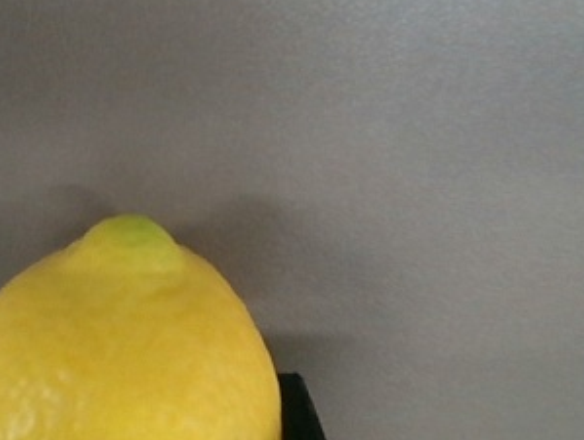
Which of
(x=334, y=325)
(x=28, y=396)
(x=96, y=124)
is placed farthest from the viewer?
(x=334, y=325)

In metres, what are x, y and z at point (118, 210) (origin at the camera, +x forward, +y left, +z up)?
(0.157, 0.037, 0.002)

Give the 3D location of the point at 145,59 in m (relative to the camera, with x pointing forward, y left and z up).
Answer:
(0.147, 0.029, 0.032)

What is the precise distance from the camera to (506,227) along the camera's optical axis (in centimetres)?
16.7

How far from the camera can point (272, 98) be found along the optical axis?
6.00 inches

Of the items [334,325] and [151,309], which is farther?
[334,325]

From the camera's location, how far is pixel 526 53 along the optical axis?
0.155 metres

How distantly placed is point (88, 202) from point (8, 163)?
0.061 feet

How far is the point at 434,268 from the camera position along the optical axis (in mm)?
168

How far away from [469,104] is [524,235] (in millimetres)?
31

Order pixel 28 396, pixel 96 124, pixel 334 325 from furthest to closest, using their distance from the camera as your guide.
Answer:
pixel 334 325 → pixel 96 124 → pixel 28 396

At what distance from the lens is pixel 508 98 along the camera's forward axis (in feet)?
0.517

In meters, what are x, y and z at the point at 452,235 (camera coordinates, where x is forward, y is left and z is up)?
(0.166, -0.033, -0.003)

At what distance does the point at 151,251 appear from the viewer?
13.4 centimetres

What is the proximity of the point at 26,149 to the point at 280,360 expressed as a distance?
0.236 ft

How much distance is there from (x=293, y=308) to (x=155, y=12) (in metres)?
0.069

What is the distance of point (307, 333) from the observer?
0.170 m

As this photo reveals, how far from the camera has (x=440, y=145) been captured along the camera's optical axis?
0.523ft

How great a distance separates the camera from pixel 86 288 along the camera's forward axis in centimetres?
12.6

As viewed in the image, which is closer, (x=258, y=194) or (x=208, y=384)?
(x=208, y=384)

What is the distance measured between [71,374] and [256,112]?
0.065 meters

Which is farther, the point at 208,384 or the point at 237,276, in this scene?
the point at 237,276
